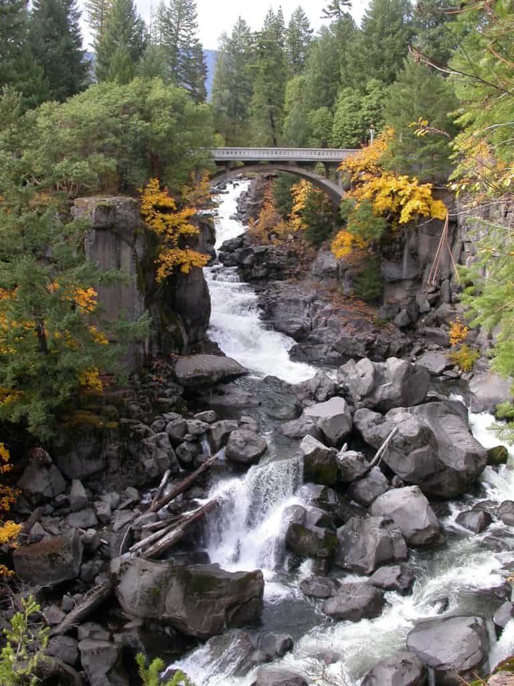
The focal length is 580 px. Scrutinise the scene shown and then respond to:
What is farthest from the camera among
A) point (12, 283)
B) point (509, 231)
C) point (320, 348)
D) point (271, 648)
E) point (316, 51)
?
point (316, 51)

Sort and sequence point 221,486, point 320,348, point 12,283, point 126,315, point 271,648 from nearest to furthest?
point 271,648 < point 12,283 < point 221,486 < point 126,315 < point 320,348

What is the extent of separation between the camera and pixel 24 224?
488 inches

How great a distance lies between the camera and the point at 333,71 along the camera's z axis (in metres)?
39.8

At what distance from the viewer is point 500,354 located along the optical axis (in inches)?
296

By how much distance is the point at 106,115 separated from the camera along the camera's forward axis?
19609 mm

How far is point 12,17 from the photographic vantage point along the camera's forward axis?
2609 cm

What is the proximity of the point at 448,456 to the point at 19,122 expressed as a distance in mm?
13315

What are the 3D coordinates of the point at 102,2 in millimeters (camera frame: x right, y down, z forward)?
(-11346, -25030, 42594)

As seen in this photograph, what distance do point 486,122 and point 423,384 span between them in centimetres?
1230

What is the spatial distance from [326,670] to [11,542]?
658 centimetres

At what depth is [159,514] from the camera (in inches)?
529

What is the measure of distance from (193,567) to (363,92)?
108 ft

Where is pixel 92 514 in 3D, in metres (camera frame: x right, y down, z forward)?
(-3.69, 3.82, 12.95)

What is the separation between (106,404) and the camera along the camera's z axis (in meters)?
16.0

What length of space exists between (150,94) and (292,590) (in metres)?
17.8

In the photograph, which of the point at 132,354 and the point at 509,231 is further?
the point at 132,354

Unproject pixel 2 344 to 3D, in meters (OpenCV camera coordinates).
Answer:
(-5.52, 0.04, 12.55)

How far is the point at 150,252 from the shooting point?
780 inches

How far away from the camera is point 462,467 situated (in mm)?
14875

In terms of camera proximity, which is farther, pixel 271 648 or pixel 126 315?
pixel 126 315

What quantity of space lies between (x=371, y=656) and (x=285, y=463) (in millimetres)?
5378

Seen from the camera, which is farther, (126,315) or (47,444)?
(126,315)
